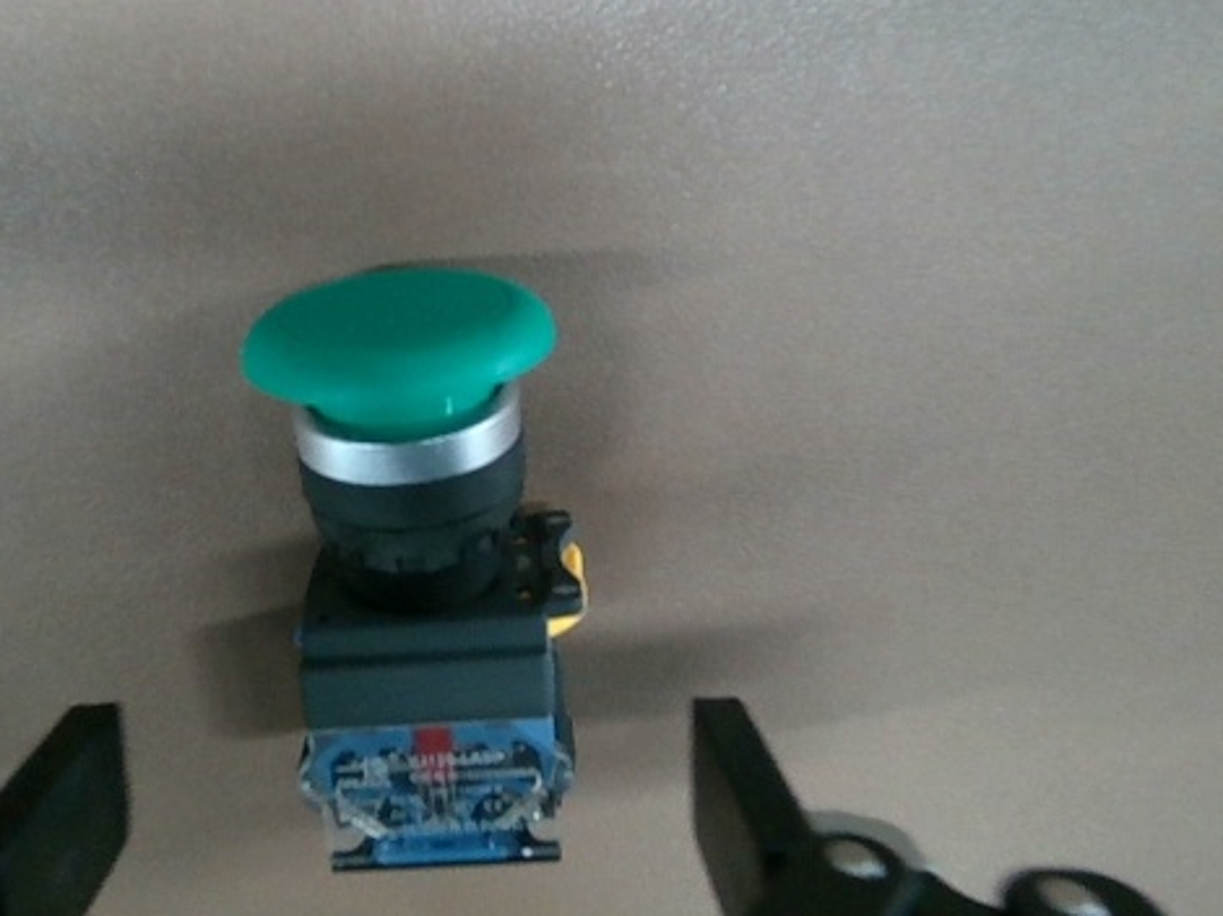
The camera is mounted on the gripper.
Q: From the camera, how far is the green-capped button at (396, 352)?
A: The camera is 12cm from the green-capped button at (396, 352).
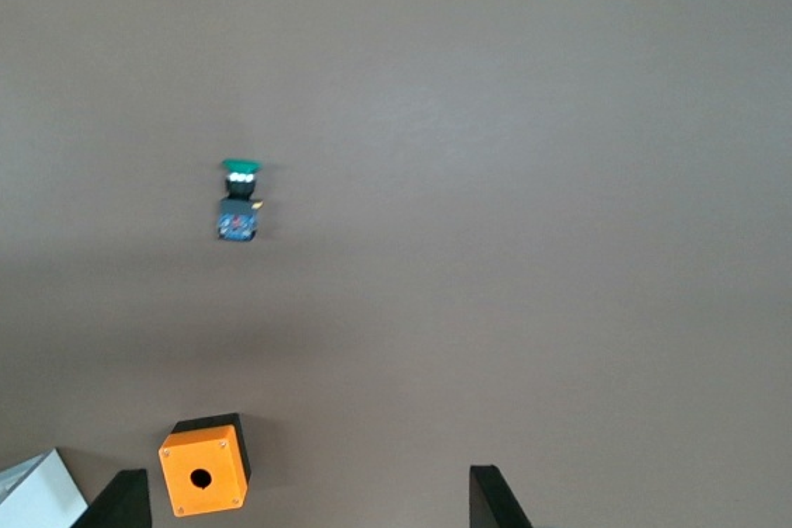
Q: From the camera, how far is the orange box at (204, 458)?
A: The camera is 55cm from the orange box at (204, 458).
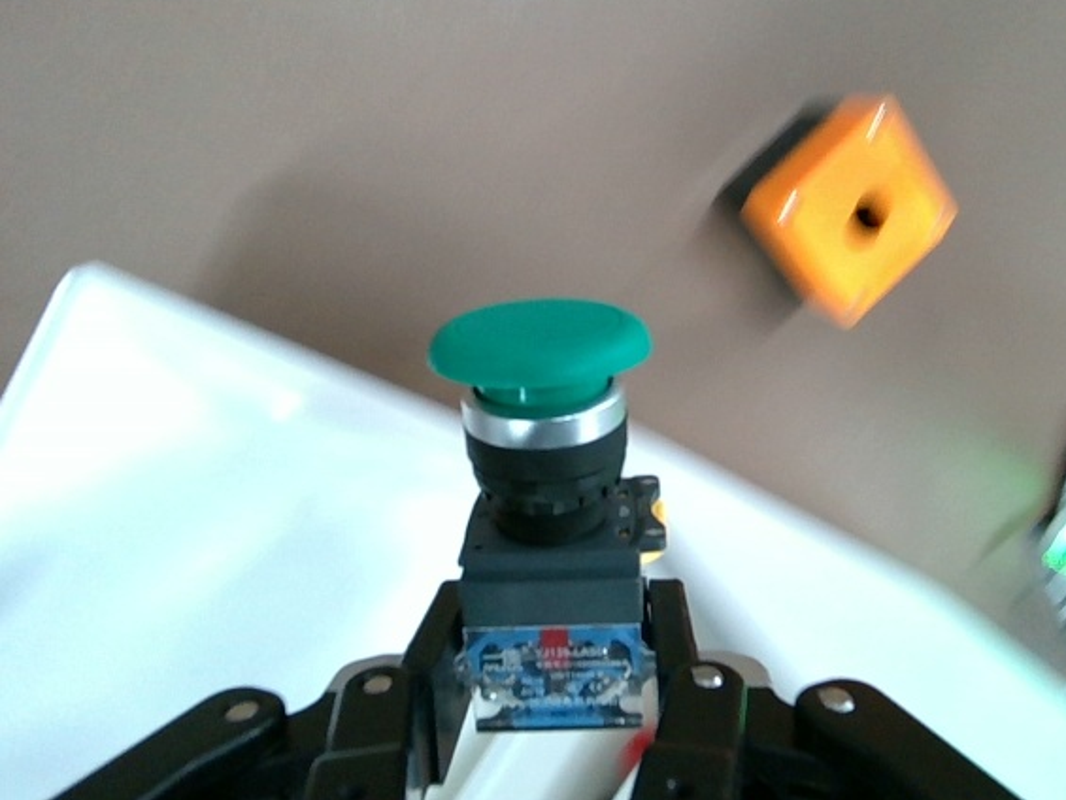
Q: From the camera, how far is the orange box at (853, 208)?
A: The camera is 36cm from the orange box at (853, 208).
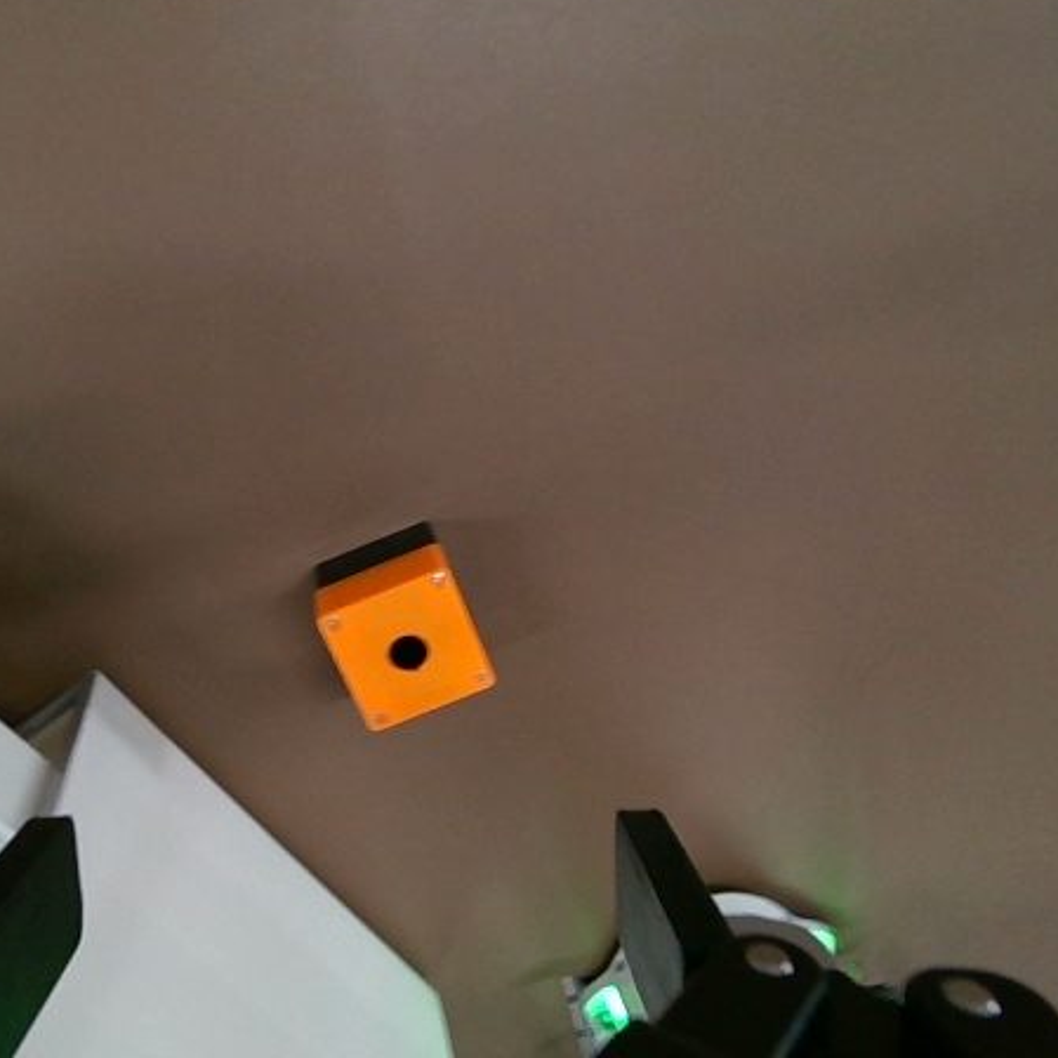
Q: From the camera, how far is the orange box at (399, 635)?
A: The camera is 48cm from the orange box at (399, 635).
